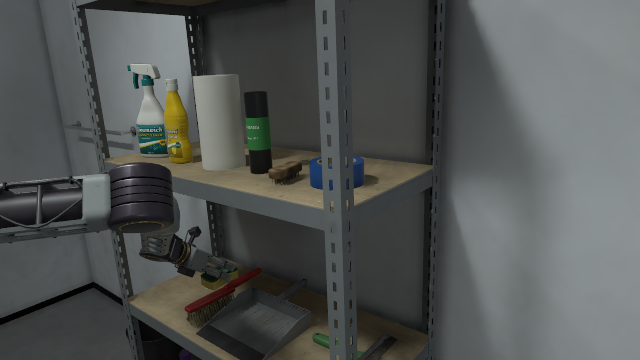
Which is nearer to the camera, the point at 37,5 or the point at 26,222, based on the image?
the point at 26,222

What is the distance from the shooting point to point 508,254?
0.98 meters

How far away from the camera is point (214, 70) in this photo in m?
1.48

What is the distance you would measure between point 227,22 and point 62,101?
1479 mm

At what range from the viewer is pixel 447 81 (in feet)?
3.20

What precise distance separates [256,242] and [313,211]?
2.748ft

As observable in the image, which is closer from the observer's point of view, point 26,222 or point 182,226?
point 26,222

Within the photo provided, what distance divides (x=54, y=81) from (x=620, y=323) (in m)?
2.69

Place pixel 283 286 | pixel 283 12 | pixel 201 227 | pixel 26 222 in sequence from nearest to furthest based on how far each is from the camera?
pixel 26 222, pixel 283 12, pixel 283 286, pixel 201 227

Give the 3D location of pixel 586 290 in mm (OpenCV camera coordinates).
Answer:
(556, 231, 890)

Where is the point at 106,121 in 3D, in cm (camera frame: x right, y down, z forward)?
(-103.9, -28.5, 207.7)

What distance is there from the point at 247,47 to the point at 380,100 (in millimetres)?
513

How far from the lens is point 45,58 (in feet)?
7.58

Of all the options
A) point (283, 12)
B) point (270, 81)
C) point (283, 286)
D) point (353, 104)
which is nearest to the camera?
point (353, 104)

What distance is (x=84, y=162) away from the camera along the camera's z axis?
7.711 feet

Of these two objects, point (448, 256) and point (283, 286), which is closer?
point (448, 256)

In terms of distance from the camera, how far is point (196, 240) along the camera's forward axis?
1.80 meters

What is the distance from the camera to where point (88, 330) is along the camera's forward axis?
2.21 m

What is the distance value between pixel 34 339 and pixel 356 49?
7.173 ft

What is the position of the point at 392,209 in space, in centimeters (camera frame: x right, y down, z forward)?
(19.5, 7.9, 114.8)

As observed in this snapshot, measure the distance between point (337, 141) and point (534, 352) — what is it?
28.55 inches

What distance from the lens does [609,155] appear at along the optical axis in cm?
81.2

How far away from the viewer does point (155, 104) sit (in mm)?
1224
